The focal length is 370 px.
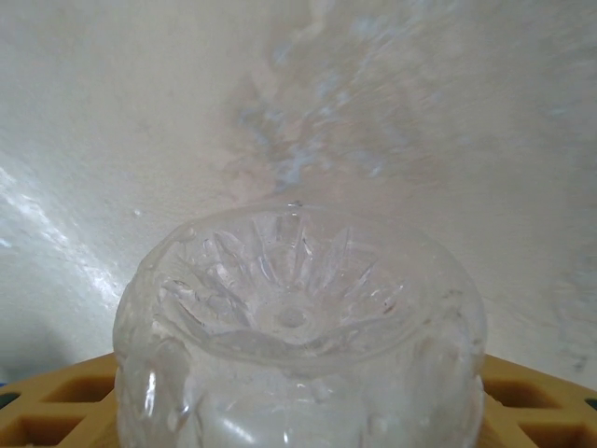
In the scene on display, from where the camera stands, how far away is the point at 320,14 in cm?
16.2

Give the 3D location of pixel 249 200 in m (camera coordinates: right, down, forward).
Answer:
(-0.022, -0.010, 0.174)

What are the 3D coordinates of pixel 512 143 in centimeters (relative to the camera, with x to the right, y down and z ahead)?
(11.2, -4.1, 18.8)

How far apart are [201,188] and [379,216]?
0.09m

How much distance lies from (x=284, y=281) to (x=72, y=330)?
0.395 ft

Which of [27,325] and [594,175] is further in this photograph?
[594,175]

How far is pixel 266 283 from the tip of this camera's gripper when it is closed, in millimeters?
34

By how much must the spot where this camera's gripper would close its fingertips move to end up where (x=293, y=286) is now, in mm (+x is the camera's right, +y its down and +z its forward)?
(-2, -12, 32)

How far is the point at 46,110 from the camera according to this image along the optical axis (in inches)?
6.08

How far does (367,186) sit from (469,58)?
0.08 m

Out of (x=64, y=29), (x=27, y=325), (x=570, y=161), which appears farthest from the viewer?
(x=570, y=161)

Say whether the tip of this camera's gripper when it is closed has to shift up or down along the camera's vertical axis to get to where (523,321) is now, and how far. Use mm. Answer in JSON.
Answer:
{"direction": "down", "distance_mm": 24}

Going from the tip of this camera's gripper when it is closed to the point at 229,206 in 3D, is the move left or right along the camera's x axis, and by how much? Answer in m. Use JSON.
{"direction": "left", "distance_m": 0.032}

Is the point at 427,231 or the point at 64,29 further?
the point at 427,231

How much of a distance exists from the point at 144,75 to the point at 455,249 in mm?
175

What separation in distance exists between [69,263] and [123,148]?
60mm

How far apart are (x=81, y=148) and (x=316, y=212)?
0.357ft

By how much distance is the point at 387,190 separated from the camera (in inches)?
7.25

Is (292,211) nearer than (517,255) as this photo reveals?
Yes

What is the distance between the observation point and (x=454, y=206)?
191 millimetres

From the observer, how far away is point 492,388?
0.233 ft

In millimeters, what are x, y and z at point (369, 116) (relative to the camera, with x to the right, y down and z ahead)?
(35, -50, 175)

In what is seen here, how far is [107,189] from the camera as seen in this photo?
0.17 metres

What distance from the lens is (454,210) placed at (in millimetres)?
192

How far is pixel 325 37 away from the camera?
16.5 cm

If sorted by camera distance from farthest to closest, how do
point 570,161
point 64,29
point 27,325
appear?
point 570,161 > point 27,325 > point 64,29

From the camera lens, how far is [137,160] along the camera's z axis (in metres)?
0.16
